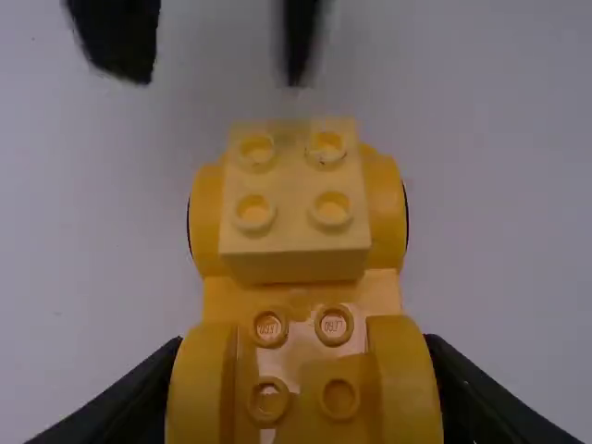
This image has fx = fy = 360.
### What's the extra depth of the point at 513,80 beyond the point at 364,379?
Approximately 6.7 centimeters

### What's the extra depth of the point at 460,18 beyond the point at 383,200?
Approximately 7.2 centimeters

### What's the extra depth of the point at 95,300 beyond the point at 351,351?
Approximately 2.8 centimeters

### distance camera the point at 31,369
Approximately 10.2 centimeters

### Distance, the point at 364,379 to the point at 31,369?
Approximately 9.5 centimeters

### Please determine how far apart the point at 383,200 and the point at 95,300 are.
Approximately 9.1 centimeters

